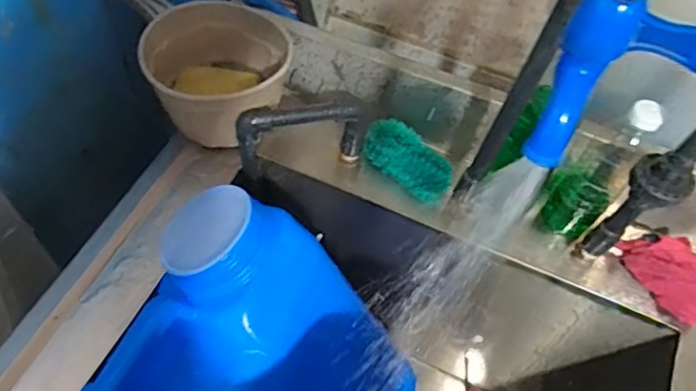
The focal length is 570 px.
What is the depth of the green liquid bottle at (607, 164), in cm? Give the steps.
Edges: (658, 103), (542, 231)
True span ≈ 18.4 cm
Apparent span = √((658 − 542)² + (231 − 103)²) = 173 px
Distance = focal length × true span / apparent span = 570 × 18.4 / 173 = 60.6 cm
